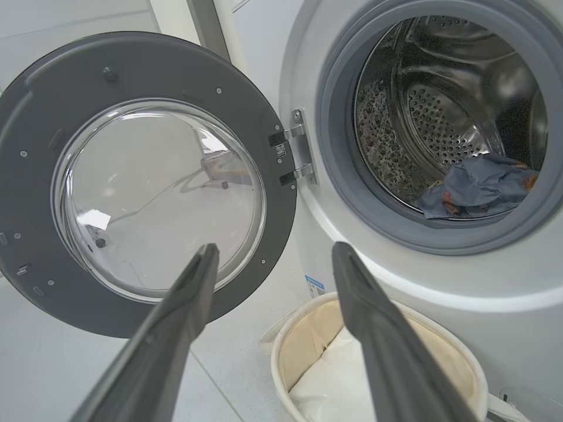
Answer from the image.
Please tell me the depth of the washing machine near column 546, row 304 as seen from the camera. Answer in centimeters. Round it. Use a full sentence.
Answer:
From where the picture was taken, the washing machine near column 546, row 304 is about 31 cm away.
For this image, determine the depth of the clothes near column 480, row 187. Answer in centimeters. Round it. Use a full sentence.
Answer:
The clothes near column 480, row 187 has a depth from the camera of 42 cm.
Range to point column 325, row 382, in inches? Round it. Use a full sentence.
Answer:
Point column 325, row 382 appears at a camera distance of 20 in.
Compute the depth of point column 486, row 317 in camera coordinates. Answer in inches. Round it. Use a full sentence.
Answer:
The distance from the camera to point column 486, row 317 is 15 in.
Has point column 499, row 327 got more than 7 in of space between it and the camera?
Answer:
yep
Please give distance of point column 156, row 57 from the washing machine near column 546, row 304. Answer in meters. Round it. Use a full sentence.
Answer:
Taking depth into account, point column 156, row 57 and the washing machine near column 546, row 304 are 0.54 m apart.
